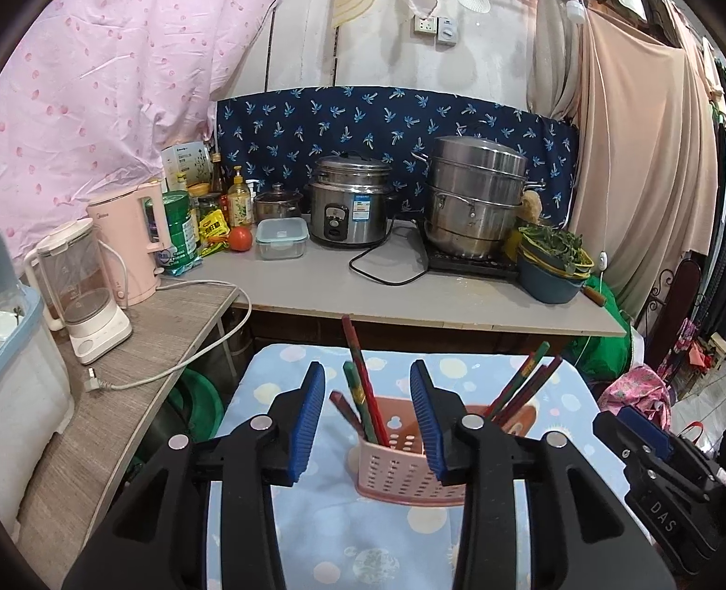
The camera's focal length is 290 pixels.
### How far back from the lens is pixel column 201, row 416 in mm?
597

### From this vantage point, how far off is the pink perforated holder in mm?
242

